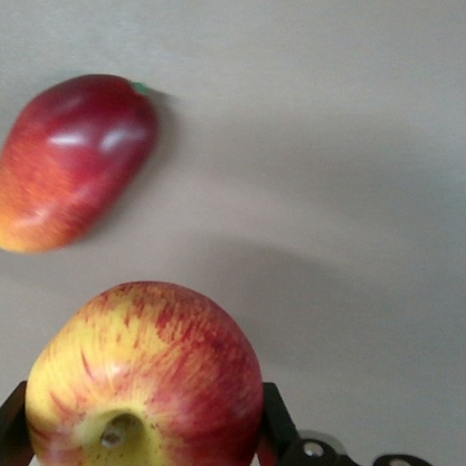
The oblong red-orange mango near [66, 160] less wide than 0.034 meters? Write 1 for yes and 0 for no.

0

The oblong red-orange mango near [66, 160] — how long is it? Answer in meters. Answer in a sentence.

Physically, the oblong red-orange mango near [66, 160] is about 0.11 meters in length.

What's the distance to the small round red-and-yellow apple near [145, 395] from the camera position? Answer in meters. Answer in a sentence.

The picture puts the small round red-and-yellow apple near [145, 395] at a depth of 0.12 meters.

